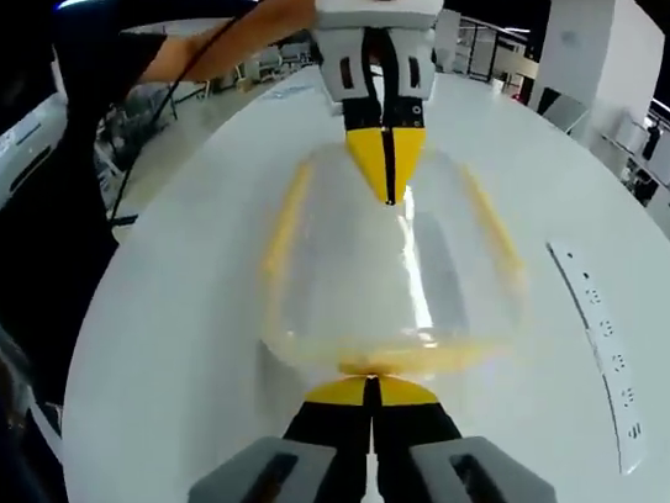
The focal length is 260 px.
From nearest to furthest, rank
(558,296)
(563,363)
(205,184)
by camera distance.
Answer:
(563,363) < (558,296) < (205,184)

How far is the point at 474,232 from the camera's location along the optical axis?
254 mm

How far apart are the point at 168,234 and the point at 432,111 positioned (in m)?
0.65

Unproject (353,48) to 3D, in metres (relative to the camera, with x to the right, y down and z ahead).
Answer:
(0.006, -0.132, 0.131)

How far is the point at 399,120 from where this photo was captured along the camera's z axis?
139mm

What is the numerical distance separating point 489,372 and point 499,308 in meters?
0.06

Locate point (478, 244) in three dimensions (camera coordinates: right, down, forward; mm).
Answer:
(148, -8, 241)

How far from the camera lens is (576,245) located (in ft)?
0.76

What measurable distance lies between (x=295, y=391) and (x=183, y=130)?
13.038 ft

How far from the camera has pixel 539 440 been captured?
0.344 ft

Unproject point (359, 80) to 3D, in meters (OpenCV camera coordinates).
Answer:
(0.011, -0.106, 0.136)

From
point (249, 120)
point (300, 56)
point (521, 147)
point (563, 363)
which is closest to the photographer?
point (563, 363)

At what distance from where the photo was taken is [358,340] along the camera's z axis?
182 mm

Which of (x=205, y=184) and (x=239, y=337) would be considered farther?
(x=205, y=184)

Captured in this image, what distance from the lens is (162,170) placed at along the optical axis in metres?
2.16

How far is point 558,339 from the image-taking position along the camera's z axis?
0.16 meters

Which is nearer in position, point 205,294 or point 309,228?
point 205,294

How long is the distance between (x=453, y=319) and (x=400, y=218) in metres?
0.13

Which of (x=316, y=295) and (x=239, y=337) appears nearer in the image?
(x=239, y=337)

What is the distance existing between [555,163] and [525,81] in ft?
10.78

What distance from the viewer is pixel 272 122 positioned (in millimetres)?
525

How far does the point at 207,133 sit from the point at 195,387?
3.23 metres

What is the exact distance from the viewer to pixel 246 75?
167.07 inches
